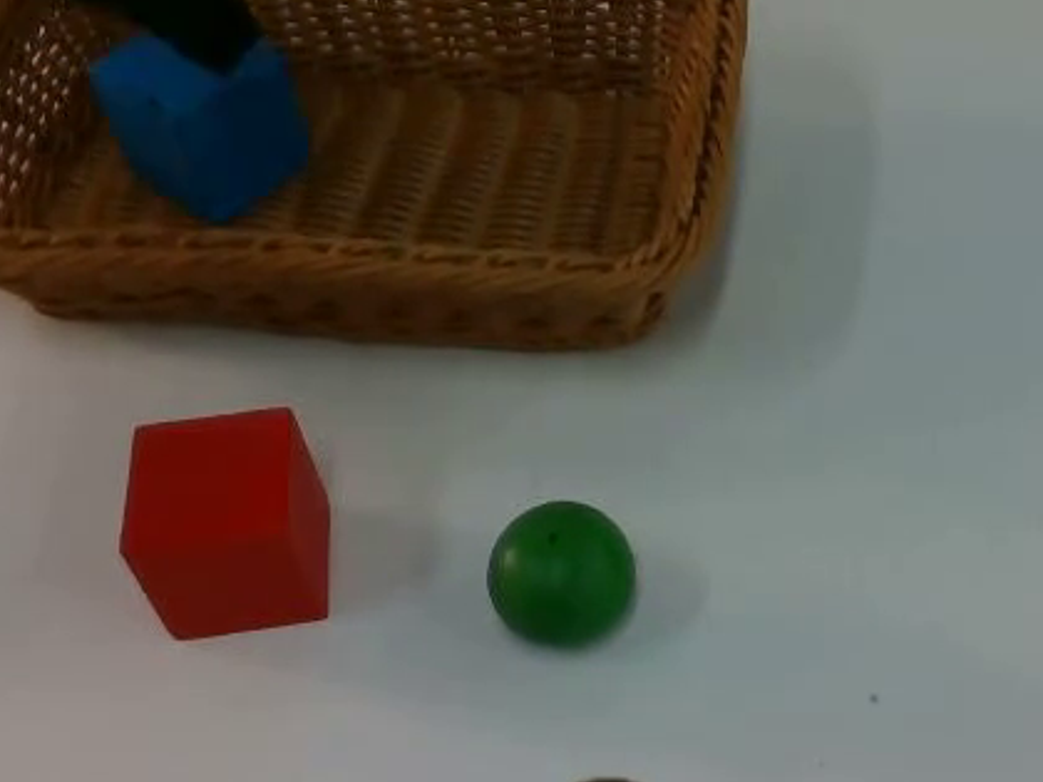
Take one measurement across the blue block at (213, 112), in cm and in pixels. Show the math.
Physical size ≈ 7.0 cm
Edges: (128, 155), (290, 74)
Size in the image = √((290 - 128)² + (155 - 74)²) = 181 px
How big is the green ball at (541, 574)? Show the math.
Physical size ≈ 4.3 cm
Edges: (487, 574), (634, 574)
Size in the image = 634 - 487 = 147 px
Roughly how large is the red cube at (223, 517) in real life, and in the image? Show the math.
Physical size ≈ 6.6 cm
Edges: (211, 419), (237, 631)
Size in the image = √((237 - 211)² + (631 - 419)²) = 214 px
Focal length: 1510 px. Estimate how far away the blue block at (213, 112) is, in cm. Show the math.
Depth = focal length · physical size / size in the image = 1510 · 7.0 / 181 = 58.4 cm
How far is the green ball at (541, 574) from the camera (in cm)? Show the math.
Depth = focal length · physical size / size in the image = 1510 · 4.3 / 147 = 44.2 cm
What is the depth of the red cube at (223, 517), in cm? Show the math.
Depth = focal length · physical size / size in the image = 1510 · 6.6 / 214 = 46.6 cm
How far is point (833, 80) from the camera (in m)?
0.634
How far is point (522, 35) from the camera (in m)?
0.610
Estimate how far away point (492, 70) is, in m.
0.619
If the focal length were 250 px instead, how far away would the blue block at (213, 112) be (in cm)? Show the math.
Depth = focal length · physical size / size in the image = 250 · 7.0 / 181 = 9.7 cm
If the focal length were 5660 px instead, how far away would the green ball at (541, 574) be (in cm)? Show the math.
Depth = focal length · physical size / size in the image = 5660 · 4.3 / 147 = 165.6 cm
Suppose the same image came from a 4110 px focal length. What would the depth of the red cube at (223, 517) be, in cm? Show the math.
Depth = focal length · physical size / size in the image = 4110 · 6.6 / 214 = 126.8 cm
